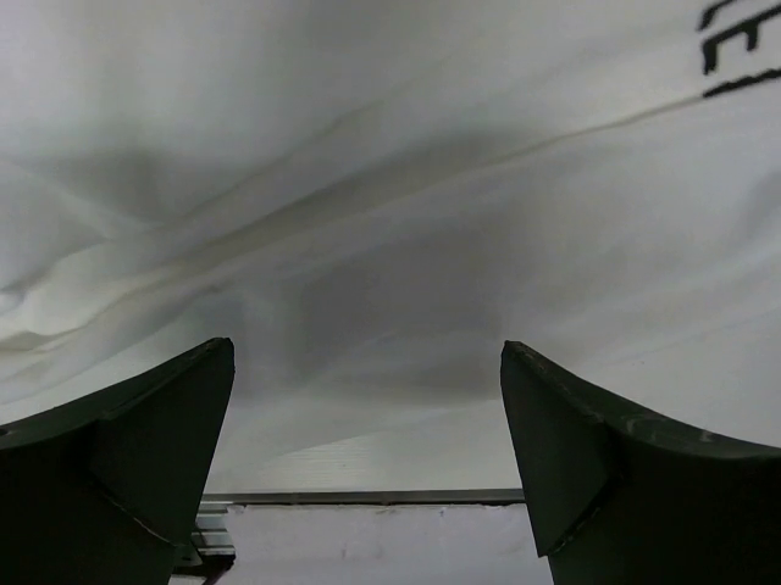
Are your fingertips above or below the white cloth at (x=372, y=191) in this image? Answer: below
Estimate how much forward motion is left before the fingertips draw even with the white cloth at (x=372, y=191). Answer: 2.6 centimetres
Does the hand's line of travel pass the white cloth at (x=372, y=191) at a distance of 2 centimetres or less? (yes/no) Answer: no
